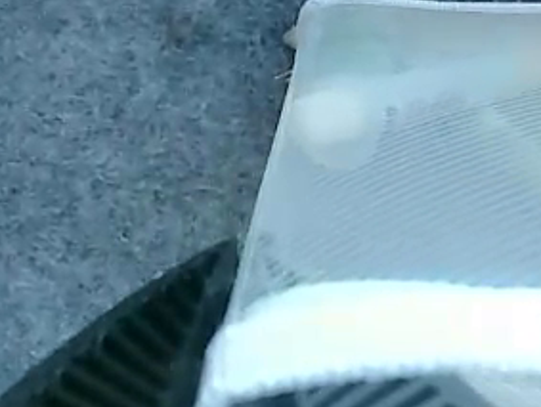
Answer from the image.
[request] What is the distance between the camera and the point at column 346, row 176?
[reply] 9.6 in.
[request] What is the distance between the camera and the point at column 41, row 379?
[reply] 4.0 in.
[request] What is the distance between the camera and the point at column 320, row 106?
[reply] 10.3 in.
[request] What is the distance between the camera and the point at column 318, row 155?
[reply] 9.8 in.
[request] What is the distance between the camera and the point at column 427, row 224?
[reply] 9.4 in.
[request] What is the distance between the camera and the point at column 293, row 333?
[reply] 4.0 in.
